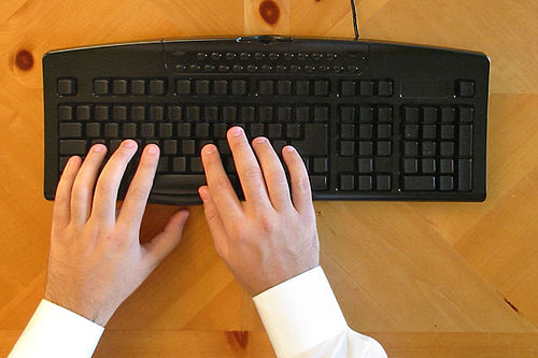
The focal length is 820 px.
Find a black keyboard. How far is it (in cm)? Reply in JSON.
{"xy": [285, 104], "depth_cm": 87.0}
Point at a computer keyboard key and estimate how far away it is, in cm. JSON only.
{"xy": [178, 184], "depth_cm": 87.2}
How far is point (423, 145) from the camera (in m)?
0.87
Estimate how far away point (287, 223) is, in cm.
86.7
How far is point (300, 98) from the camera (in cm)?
87.0
